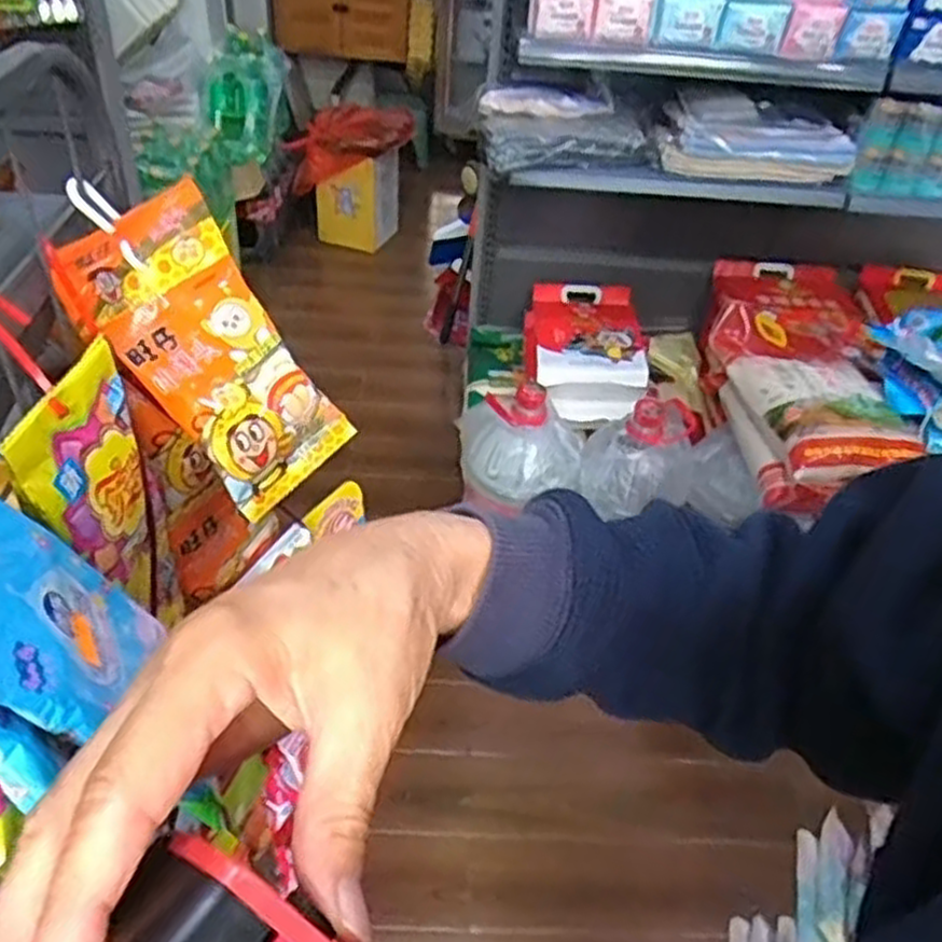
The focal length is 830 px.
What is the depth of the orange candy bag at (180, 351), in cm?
41.1
